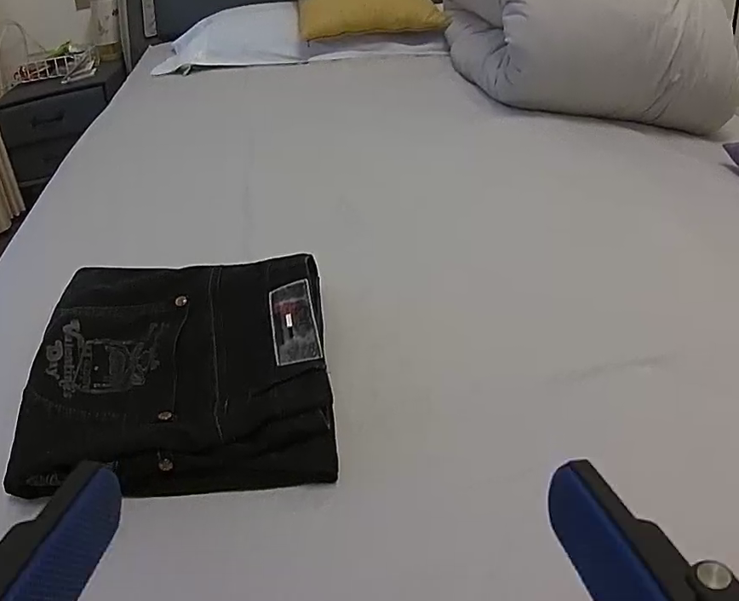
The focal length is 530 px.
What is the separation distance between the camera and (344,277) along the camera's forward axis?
0.540 metres

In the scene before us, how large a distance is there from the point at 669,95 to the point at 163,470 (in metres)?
1.146

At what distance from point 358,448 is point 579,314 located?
27.5cm

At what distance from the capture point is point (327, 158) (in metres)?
0.781

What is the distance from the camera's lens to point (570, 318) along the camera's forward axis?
19.64 inches

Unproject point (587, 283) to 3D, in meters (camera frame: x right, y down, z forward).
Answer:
(0.243, -0.019, 0.547)

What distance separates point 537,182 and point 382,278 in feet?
1.153

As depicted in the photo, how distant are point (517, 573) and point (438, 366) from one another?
0.192 metres

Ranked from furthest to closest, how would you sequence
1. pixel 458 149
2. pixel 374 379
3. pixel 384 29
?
pixel 384 29 → pixel 458 149 → pixel 374 379

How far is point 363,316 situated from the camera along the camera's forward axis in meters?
0.491

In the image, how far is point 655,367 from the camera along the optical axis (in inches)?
17.53

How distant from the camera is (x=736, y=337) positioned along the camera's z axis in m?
0.480

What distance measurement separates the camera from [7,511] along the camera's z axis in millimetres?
300

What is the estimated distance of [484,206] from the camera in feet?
2.202

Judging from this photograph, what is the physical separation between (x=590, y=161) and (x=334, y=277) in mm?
550

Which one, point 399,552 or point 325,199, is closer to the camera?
point 399,552

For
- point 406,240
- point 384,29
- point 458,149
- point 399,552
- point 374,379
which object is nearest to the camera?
point 399,552

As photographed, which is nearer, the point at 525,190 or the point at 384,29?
the point at 525,190

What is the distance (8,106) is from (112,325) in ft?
4.988

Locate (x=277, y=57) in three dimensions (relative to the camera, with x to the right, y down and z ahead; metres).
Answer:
(-0.241, -0.657, 1.295)

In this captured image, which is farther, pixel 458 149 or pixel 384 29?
pixel 384 29

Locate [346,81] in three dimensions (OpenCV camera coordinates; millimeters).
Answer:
(-49, -505, 1136)

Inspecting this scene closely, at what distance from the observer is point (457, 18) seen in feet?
4.080
